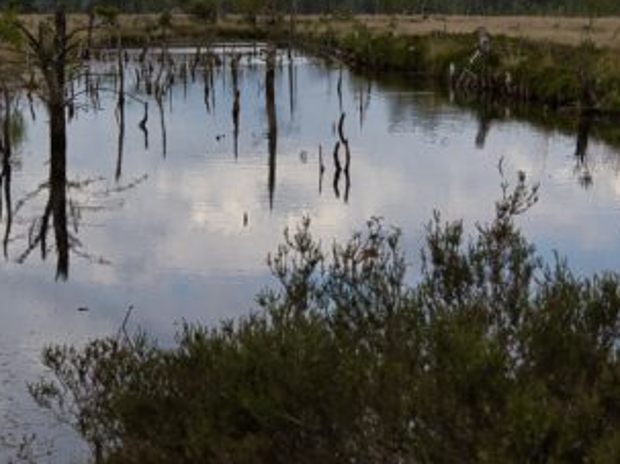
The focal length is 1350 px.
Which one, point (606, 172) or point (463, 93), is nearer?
point (606, 172)

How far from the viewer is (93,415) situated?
21.7ft

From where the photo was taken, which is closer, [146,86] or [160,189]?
[160,189]

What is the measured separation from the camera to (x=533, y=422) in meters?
5.20

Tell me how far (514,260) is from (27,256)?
42.1ft

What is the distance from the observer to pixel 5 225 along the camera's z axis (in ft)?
74.1

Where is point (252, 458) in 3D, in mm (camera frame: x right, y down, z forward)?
(-236, 932, 5507)

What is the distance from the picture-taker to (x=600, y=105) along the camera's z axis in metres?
41.0

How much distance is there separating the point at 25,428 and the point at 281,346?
534 cm

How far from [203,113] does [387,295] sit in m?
39.2

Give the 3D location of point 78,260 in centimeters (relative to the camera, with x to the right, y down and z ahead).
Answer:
(-333, 41, 1922)

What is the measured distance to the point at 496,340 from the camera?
6.33 m

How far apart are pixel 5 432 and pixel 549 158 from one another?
2228cm

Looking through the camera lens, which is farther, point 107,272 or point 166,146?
point 166,146

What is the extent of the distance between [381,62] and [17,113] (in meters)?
24.8

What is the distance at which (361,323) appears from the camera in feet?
23.0

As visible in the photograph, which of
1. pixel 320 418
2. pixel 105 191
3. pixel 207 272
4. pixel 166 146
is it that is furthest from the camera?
pixel 166 146

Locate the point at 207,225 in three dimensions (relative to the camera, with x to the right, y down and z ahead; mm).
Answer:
(-1698, -102, 22206)

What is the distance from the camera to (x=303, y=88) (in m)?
56.4

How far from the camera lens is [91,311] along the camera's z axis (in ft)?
51.4

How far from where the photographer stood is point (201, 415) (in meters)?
5.71

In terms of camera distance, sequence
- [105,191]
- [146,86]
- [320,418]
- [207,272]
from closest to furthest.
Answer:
1. [320,418]
2. [207,272]
3. [105,191]
4. [146,86]

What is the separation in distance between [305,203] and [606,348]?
18725mm
